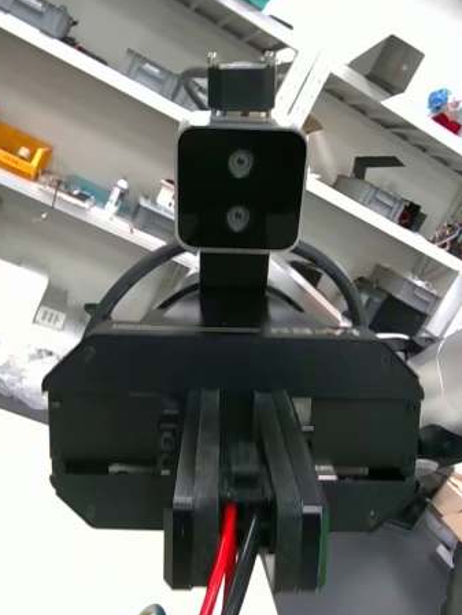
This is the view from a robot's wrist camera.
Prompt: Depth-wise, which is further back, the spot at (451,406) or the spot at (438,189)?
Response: the spot at (438,189)

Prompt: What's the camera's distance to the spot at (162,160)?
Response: approximately 2.67 m

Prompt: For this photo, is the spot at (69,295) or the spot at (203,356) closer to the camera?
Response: the spot at (203,356)

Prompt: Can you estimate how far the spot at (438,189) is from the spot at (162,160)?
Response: approximately 1.61 m

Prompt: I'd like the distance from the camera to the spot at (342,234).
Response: approximately 3.12 m

